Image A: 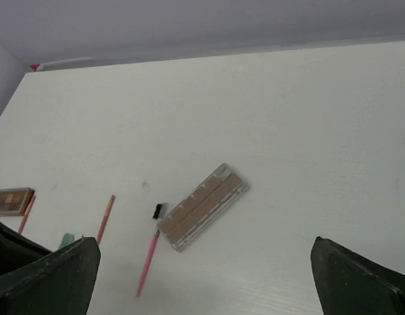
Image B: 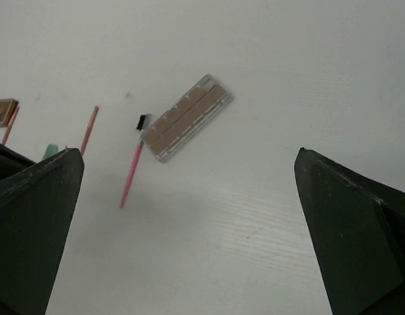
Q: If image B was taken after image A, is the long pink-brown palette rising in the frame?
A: yes
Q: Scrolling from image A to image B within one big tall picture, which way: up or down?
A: down
